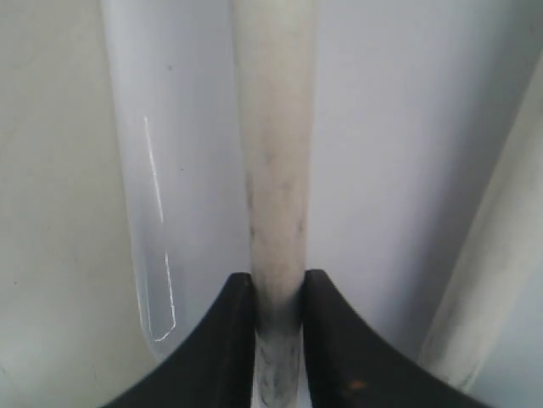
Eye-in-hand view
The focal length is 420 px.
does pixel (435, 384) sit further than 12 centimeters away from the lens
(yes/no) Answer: no
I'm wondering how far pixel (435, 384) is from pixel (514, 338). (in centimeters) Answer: ~5.7 centimeters
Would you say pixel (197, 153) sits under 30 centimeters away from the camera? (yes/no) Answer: yes
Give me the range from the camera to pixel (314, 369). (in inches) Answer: ~3.8 inches
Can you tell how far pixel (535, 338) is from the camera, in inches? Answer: ~4.2 inches
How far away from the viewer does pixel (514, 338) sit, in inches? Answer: ~4.3 inches
